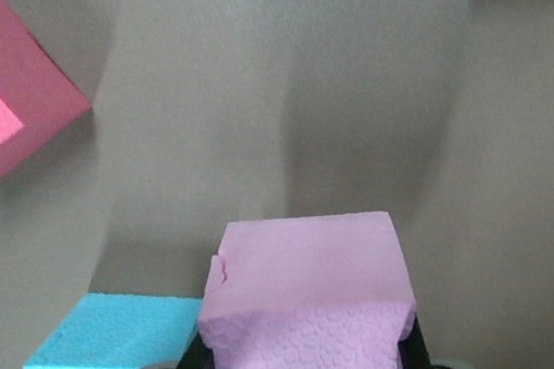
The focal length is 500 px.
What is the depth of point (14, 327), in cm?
25.0
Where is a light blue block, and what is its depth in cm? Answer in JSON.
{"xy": [112, 334], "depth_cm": 21.6}
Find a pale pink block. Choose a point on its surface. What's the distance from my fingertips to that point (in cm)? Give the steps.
Where the fingertips would meet: at (312, 331), depth ≈ 16.4 cm
Pale pink block: at (309, 307), depth ≈ 13.0 cm
Ahead = object depth - fingertip depth = 13.0 - 16.4 = -3.4 cm
Right of the fingertips ≈ 0.1 cm
Down from the fingertips ≈ -1.9 cm
Total distance = sqrt(ahead^2 + right^2 + down^2) = sqrt((-3.4)^2 + 0.1^2 + (-1.9)^2) = 3.9 cm
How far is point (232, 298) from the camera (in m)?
0.135
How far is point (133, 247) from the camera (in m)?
0.245
